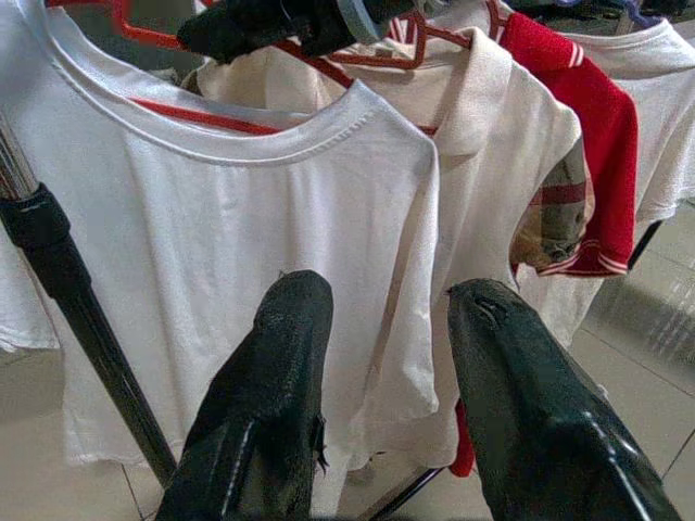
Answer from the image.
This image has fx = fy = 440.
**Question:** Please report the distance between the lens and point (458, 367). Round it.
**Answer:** 9 cm

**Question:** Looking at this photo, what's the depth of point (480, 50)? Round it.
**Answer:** 31 cm

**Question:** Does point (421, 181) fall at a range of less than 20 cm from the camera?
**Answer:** no

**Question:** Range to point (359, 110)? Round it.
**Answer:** 28 cm

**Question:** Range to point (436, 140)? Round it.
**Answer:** 36 cm

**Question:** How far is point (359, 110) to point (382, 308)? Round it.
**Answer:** 17 cm

